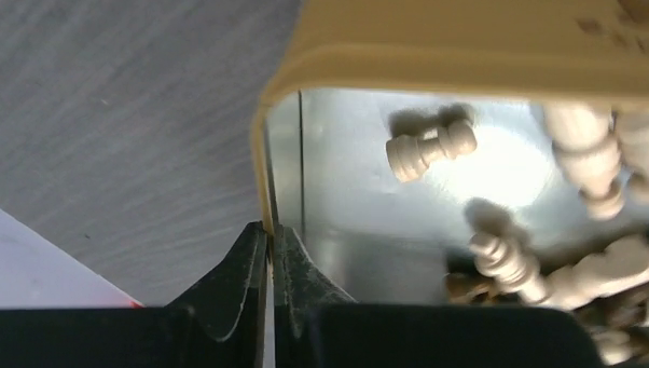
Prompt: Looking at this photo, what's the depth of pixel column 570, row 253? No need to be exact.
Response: around 194 mm

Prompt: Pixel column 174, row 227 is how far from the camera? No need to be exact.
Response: around 249 mm

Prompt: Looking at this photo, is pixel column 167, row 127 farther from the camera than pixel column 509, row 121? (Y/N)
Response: Y

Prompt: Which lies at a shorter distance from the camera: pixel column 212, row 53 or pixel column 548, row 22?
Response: pixel column 548, row 22

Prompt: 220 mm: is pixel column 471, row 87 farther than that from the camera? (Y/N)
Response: N

